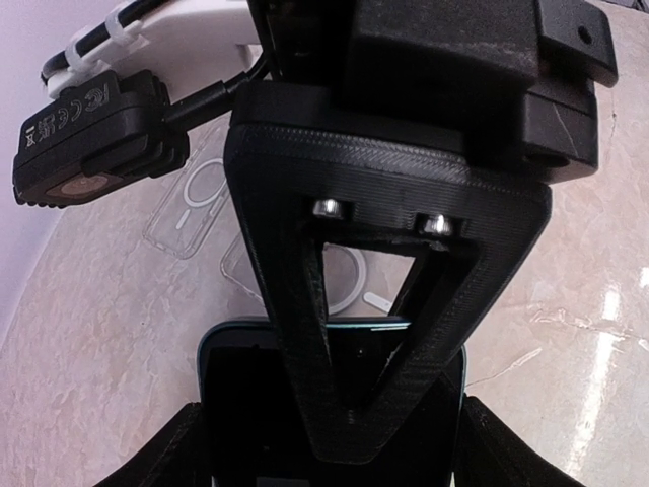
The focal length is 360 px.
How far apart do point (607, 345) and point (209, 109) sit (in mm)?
225

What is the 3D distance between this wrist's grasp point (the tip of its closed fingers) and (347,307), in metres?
0.129

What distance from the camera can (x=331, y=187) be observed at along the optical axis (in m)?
0.053

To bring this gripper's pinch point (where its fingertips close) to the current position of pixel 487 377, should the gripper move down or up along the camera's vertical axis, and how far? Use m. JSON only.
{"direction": "down", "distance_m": 0.023}

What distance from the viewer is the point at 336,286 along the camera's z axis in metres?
0.232

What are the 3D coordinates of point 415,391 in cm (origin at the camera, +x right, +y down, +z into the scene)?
(2.0, 3.2, 7.3)

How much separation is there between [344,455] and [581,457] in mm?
159

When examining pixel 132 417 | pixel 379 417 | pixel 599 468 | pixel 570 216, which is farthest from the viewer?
pixel 132 417

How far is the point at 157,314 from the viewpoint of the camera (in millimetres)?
272

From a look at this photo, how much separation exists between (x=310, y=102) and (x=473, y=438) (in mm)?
87

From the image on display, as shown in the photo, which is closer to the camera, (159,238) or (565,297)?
(565,297)

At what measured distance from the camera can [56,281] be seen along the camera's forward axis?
35.0cm

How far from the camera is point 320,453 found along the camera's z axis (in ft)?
0.257

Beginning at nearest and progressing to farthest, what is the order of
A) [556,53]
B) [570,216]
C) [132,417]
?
[556,53], [570,216], [132,417]

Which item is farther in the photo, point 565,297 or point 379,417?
point 565,297

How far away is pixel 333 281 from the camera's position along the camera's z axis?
0.235 metres

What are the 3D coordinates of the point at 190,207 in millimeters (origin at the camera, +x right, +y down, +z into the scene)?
(-126, -34, 316)

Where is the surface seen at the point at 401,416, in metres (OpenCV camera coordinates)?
(0.017, 0.040, 0.075)

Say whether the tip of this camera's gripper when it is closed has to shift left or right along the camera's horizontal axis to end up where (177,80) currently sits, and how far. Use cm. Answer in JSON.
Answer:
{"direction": "left", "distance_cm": 4.0}

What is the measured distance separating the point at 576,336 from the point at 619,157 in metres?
0.145

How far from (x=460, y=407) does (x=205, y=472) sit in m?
0.076

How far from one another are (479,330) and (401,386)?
0.138m

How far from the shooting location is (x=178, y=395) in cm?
23.1

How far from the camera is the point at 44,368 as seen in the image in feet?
0.965

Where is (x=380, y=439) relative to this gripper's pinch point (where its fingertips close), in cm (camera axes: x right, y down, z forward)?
(1.2, -0.4, -1.7)

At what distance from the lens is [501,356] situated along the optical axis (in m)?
0.178
